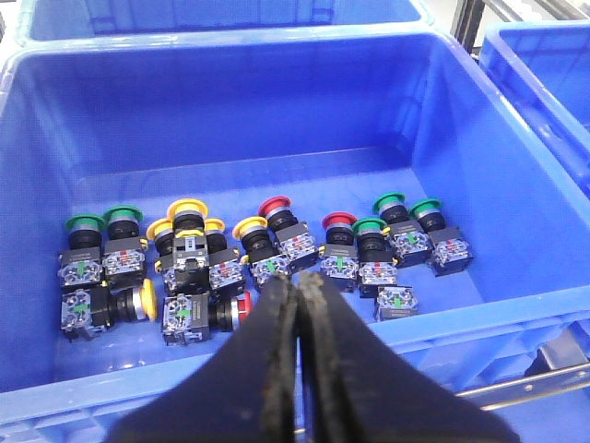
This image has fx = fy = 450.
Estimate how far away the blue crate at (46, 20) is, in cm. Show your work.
Real span: about 41.5 cm
Edge pixels: (19, 22), (430, 22)
Span in pixels = 430 - 19 = 411 px
Distance from the camera = focal length * real span / span in pixels = 450 * 41.5 / 411 = 45.4 cm
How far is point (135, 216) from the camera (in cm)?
46.0
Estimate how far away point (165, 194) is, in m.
0.514
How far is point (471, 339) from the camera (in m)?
0.280
